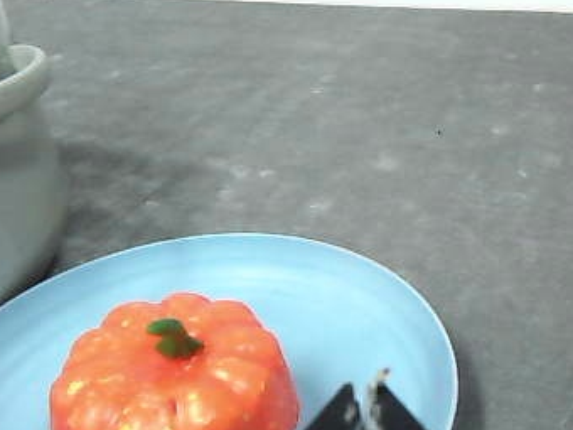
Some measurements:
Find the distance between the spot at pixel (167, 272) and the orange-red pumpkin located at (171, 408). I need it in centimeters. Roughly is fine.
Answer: 14
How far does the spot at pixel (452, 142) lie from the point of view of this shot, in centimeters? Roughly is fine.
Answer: 49
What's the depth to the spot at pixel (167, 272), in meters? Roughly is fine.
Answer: 0.36
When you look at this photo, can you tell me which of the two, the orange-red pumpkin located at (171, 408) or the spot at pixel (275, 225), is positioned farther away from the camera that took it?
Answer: spot at pixel (275, 225)
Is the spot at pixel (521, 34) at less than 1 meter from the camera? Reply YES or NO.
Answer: YES
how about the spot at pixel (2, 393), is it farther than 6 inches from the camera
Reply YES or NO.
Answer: YES
